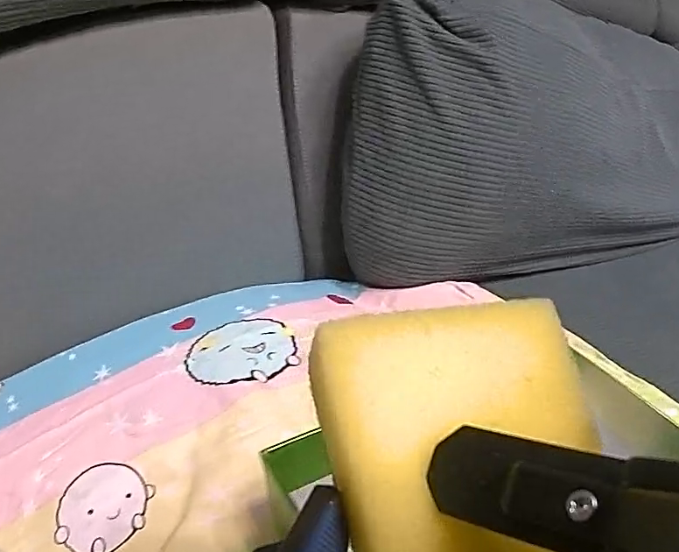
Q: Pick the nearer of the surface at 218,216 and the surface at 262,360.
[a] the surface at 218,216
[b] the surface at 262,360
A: b
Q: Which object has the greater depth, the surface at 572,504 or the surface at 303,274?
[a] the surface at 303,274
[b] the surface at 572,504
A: a
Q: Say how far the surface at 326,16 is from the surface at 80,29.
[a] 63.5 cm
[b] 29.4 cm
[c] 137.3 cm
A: b
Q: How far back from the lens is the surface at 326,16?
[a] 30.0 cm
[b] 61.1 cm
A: b
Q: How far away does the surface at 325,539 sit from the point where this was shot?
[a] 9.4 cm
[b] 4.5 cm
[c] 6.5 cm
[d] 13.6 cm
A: a
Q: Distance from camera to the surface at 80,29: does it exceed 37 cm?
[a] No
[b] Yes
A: b
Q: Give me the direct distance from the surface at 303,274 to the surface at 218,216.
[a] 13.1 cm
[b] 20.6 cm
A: a
